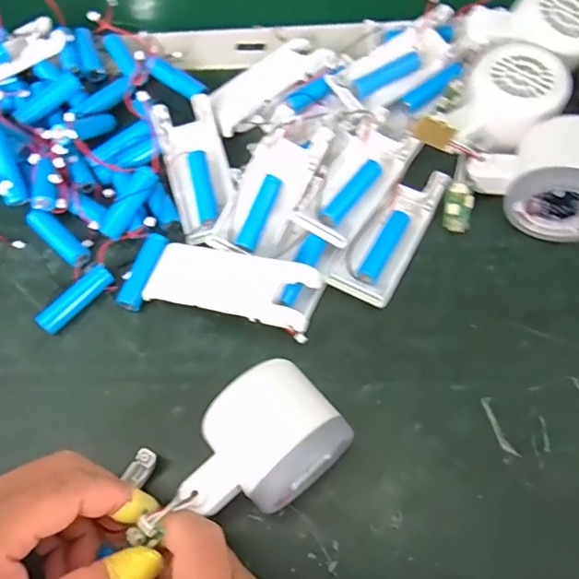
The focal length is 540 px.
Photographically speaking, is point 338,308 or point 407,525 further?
point 338,308

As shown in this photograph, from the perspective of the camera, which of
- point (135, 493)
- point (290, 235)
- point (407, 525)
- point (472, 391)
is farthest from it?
point (290, 235)

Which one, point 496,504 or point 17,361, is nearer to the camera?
point 496,504

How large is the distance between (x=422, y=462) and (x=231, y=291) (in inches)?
5.61

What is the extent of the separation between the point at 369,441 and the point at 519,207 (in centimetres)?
16.8

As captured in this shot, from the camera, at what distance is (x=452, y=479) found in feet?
0.940

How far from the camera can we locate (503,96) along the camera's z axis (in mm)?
333

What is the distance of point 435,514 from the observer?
27.9cm

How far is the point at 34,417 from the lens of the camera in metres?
0.316

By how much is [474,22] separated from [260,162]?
0.562ft

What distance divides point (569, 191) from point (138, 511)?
0.935 feet

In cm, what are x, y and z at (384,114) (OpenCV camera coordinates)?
(6.4, -11.8, 36.4)

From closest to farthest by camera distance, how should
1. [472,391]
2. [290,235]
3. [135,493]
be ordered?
[135,493], [472,391], [290,235]

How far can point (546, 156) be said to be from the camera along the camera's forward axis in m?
0.322

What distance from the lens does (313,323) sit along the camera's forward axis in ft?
1.077

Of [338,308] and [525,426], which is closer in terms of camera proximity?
[525,426]

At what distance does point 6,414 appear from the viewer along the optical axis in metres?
0.316

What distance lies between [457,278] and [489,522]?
140 mm

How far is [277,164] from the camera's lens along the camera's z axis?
354 millimetres

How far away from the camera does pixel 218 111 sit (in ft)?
1.249

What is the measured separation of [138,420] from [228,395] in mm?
77

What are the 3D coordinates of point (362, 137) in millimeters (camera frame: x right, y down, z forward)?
(49, -102, 361)

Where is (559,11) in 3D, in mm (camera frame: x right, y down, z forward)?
(172, -178, 345)
